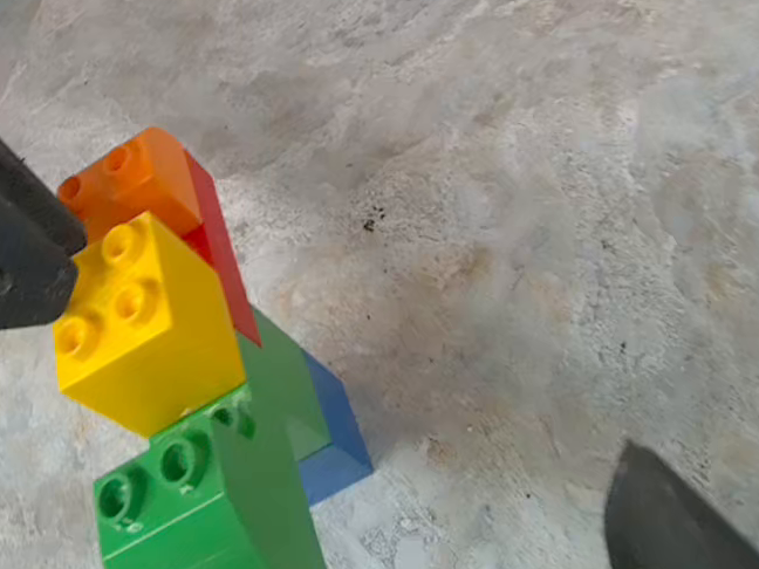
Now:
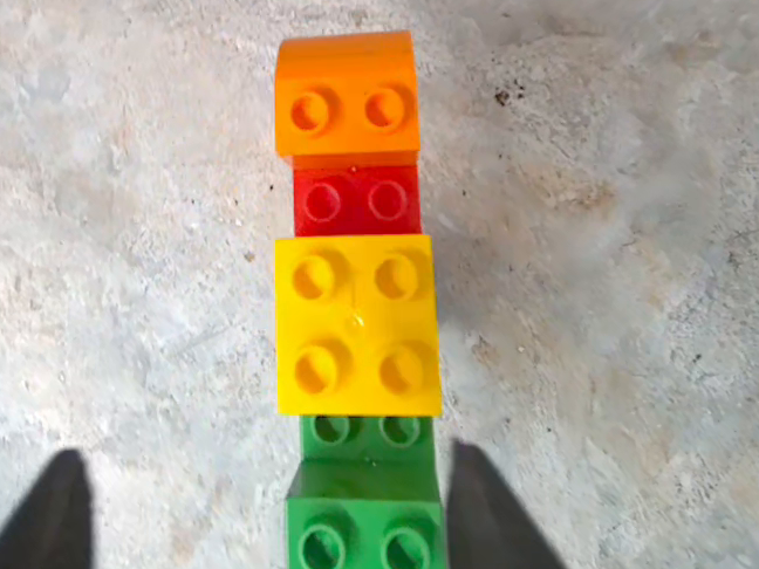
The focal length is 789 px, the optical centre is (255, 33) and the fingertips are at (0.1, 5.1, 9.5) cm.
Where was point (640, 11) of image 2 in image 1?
[443, 107]
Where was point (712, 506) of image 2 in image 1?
[715, 486]
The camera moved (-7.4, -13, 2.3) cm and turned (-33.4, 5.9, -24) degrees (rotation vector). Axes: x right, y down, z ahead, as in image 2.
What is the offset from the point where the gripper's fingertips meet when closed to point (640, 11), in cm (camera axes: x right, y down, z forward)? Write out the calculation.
Same point in image 1: (443, 107)
Lens distortion: small
Corrected for the turn = (443, 107) rotated by (33.4, -5.9, 24) degrees = (425, -305)
Parallax in y = -305 − 11 = -316 px
Pixels from centre = -305 − 33 = -338 px
Depth = (focal length × move down − pixels from centre × move ahead) / parallax = (789 × (-13) − (-338) × 2.3) / (-316) = (-10257 − (-777.4)) / (-316) = -9479.6 / (-316) = 30.0 cm
Right of the camera = (x − centre x) × depth / focal length = (640 − 255) × 30.0 / 789 = 14.6 cm
Down from the camera = (y − centre y) × depth / focal length = (11 − 33) × 30.0 / 789 = -0.8 cm
From the fingertips = (right, down, depth) − fingertips = (14.6, -0.8, 30.0) − (0.1, 5.1, 9.5) = (14.5, -5.9, 20.5) cm
Between the fingers? no
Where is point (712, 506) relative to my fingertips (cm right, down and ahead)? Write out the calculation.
Same point in image 1: (715, 486)
Lens distortion: small
Corrected for the turn = (715, 486) rotated by (33.4, -5.9, 24) degrees = (455, 87)
Parallax in y = 87 − 506 = -419 px
Pixels from centre = 87 − 33 = 54 px
Depth = (focal length × move down − pixels from centre × move ahead) / parallax = (789 × (-13) − 54 × 2.3) / (-419) = (-10257 − 124.2) / (-419) = -10381.2 / (-419) = 24.8 cm
Right of the camera ≈ 14.5 cm
Down from the camera ≈ 13.8 cm
From the fingertips = (right, down, depth) − fingertips = (14.5, 13.8, 24.8) − (0.1, 5.1, 9.5) = (14.4, 8.7, 15.3) cm
Between the fingers? no
